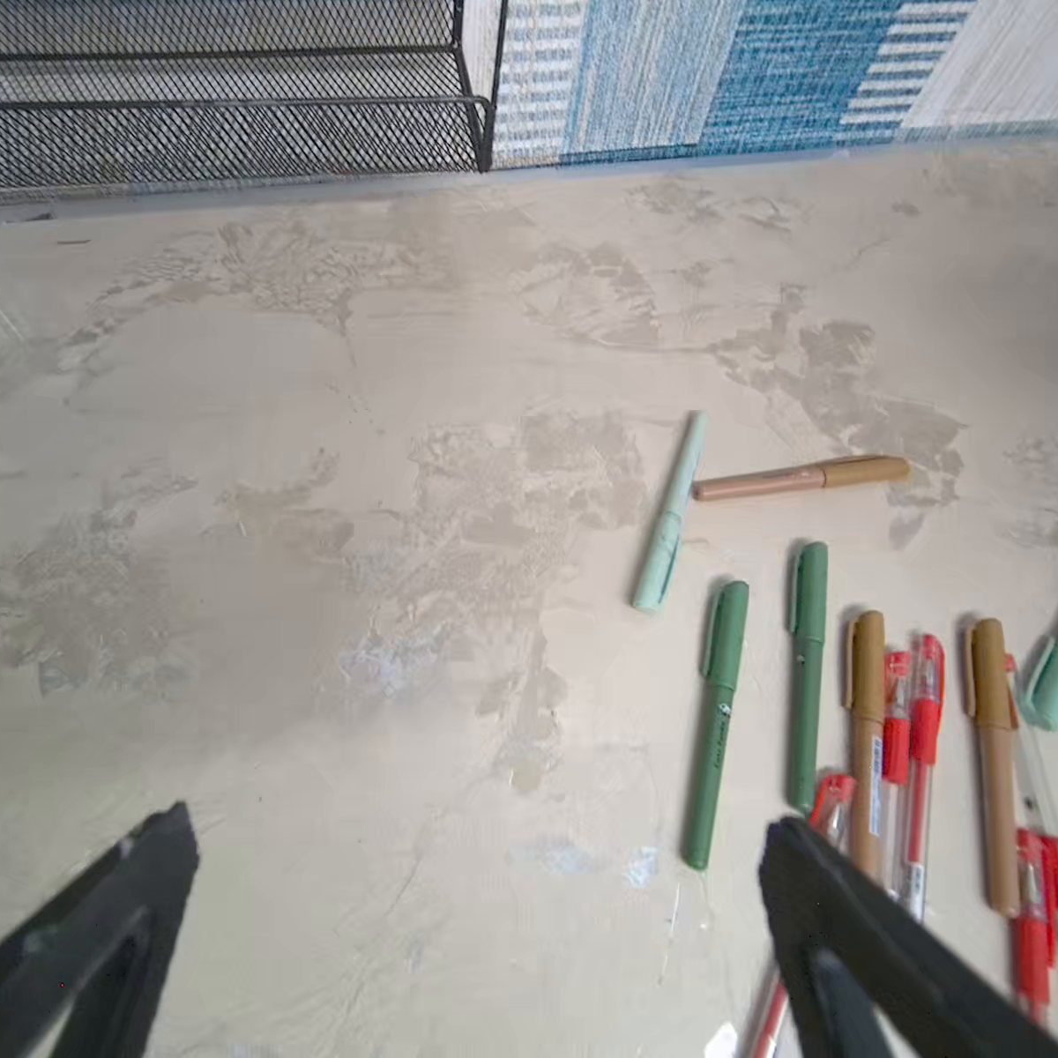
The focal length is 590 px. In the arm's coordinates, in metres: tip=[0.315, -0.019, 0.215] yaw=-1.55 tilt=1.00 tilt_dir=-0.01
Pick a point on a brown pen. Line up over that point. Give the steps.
Brown pen: pixel (987, 655)
Spot straight below the gripper: (451, 873)
Error right in the image ≈ 0.288 m
Error up in the image ≈ 0.092 m
Image right, in the arm's axes = (cos(yaw), sin(yaw)) = (cos(-1.55), sin(-1.55)) = (0.021, -1.000)
Image up, in the arm's axes = (-sin(yaw), cos(yaw)) = (1.000, 0.021)
Move = error right × image right + error up × image up = 0.288 × (0.021, -1.000) + 0.092 × (1.000, 0.021) = (0.098, -0.286) m
Target = tip + move = (0.315, -0.019) + (0.098, -0.286) = (0.413, -0.305) m
Length of the move = √(0.098² + (-0.286)²) = 0.302 m
Lined up before the move (within 0.02 m)? 0.302 ≥ 0.02, so no
